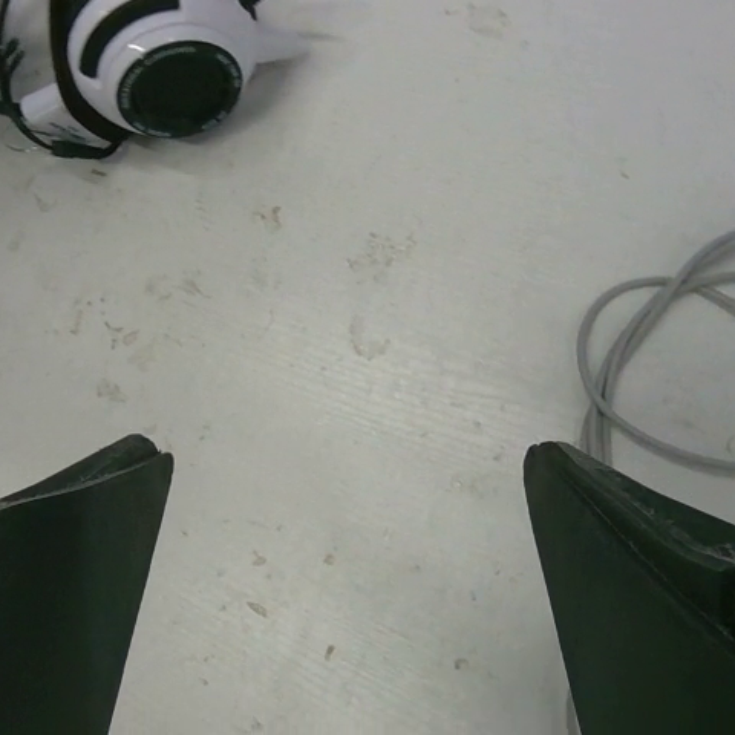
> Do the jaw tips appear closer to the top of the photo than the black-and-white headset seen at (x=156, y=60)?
No.
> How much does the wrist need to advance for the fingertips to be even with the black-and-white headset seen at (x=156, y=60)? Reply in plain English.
Looking down the gripper's axis, the fingertips are behind the black-and-white headset seen at (x=156, y=60) by 0.236 meters.
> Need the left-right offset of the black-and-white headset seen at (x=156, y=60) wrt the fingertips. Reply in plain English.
Lining my fingers up with the black-and-white headset seen at (x=156, y=60) takes a sideways move of 0.093 meters to the left.
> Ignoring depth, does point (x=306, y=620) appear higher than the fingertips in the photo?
No.
